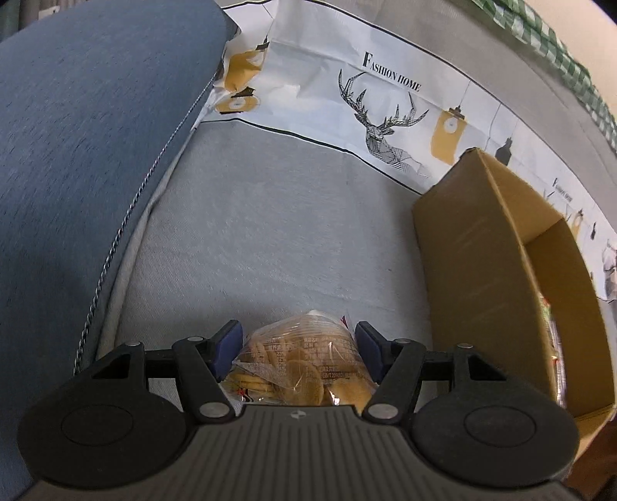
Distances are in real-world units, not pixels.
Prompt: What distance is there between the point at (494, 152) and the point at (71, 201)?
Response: 0.701 metres.

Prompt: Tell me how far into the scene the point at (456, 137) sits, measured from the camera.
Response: 0.484 metres.

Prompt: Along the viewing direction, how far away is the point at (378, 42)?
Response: 0.379 metres.

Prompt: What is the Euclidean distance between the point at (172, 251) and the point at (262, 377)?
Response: 0.161 metres.

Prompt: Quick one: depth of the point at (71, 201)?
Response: 0.108 metres.

